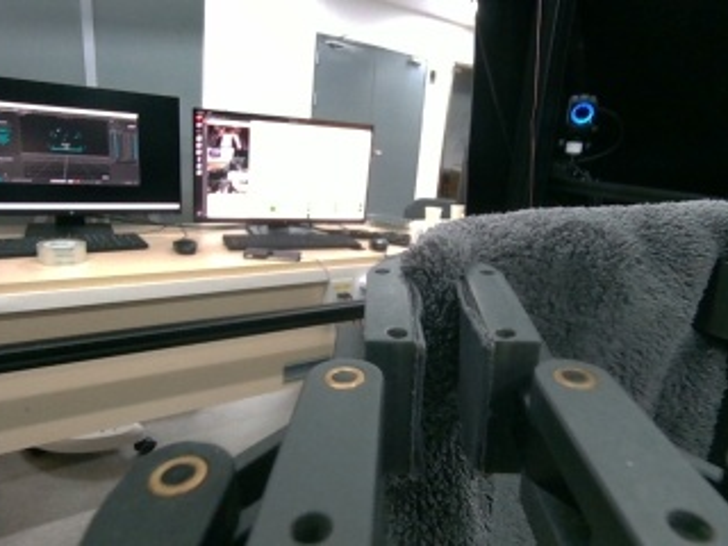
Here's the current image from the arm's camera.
nearer item, the spot at <224, 410> vs the spot at <53, 396> = the spot at <53, 396>
the spot at <149, 89> depth from viewpoint = 1.68 m
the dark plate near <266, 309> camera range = no dark plate visible
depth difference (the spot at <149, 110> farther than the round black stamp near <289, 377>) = not in this picture
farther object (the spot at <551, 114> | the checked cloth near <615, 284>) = no checked cloth in view
can see the towel = yes
